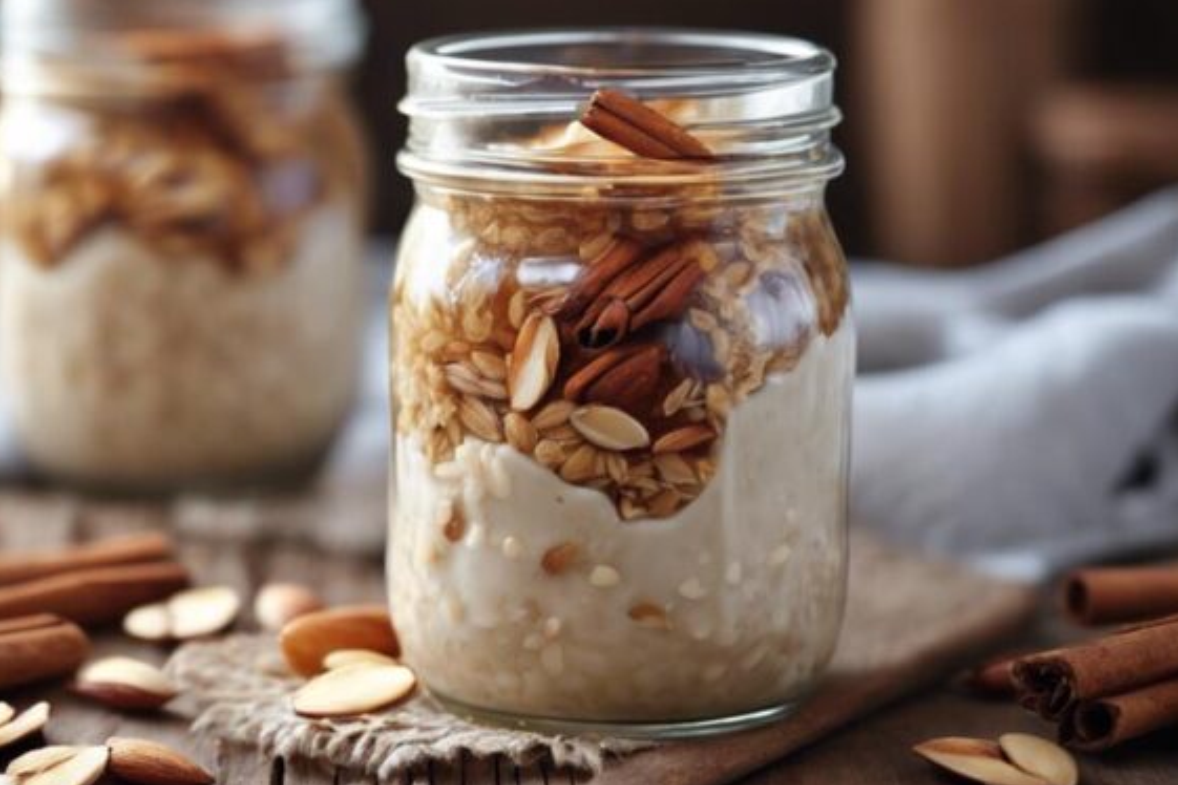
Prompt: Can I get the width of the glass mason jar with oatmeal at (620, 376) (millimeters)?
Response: The glass mason jar with oatmeal at (620, 376): about 79 millimeters.

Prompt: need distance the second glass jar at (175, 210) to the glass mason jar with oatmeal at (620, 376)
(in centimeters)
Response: My estimate is 19.3 centimeters.

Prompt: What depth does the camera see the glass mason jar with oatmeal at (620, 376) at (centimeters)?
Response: About 52.9 centimeters.

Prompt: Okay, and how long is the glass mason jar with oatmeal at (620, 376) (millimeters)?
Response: Probably 122 millimeters.

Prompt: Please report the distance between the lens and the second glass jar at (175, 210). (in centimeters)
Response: I'd estimate 69.6 centimeters.

